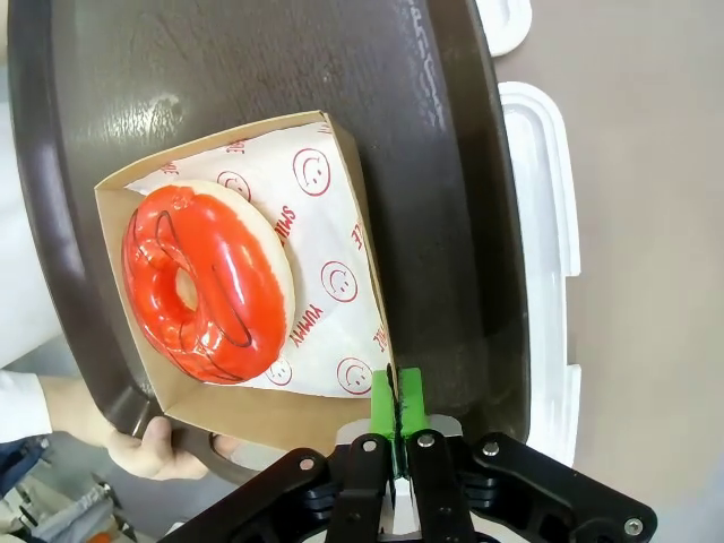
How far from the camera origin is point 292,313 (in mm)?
157

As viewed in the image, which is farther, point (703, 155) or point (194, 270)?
point (703, 155)

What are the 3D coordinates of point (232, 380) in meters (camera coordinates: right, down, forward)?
(-0.055, 0.045, 0.166)

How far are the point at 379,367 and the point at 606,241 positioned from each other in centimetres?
30.0

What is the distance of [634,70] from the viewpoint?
0.287 meters

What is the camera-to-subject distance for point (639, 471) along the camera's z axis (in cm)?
41.5

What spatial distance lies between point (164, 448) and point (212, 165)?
18.2cm

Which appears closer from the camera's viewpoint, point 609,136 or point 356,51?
point 356,51

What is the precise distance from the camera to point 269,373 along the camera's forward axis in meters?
0.193

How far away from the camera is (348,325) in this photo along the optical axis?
169mm

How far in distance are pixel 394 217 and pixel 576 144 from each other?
0.262 meters

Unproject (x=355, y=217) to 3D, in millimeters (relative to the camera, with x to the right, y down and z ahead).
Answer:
(-1, -21, 148)

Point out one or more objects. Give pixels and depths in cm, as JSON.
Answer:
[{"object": "dark brown tray", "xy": [442, 171], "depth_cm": 16.0}, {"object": "red-glazed donut", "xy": [204, 283], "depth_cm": 14.6}, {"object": "brown cardboard box", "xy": [339, 261], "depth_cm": 15.7}]

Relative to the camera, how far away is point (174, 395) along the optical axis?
0.682 ft

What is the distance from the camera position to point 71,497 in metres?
3.169

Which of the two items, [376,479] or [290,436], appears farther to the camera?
[290,436]

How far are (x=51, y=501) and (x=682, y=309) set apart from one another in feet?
16.569

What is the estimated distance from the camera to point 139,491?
250.6 cm
